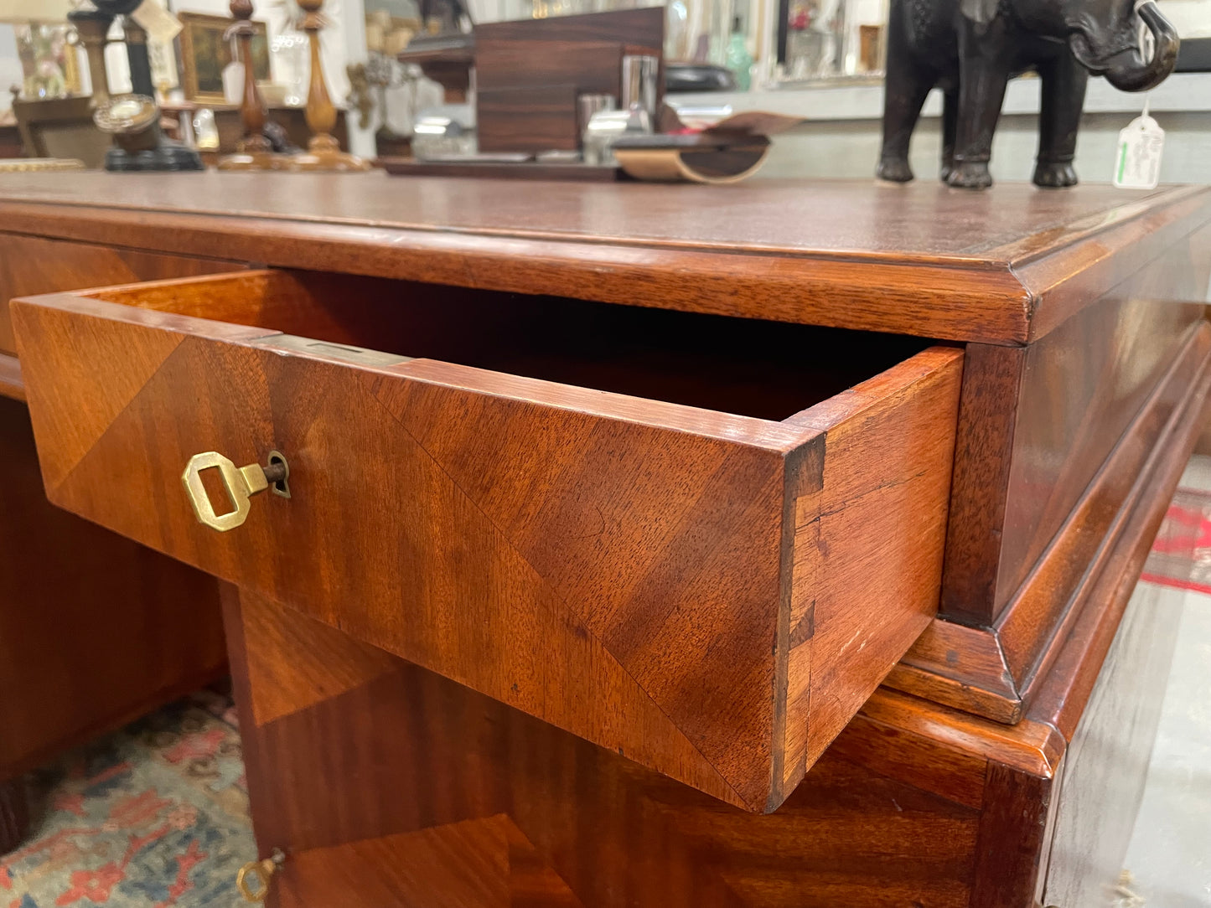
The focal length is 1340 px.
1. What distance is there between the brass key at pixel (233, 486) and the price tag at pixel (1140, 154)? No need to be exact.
58 cm
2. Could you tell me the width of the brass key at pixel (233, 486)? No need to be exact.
3 cm
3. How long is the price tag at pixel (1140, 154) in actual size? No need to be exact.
5 cm
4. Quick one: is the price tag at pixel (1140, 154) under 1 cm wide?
no
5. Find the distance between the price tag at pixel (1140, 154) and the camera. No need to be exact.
80 cm
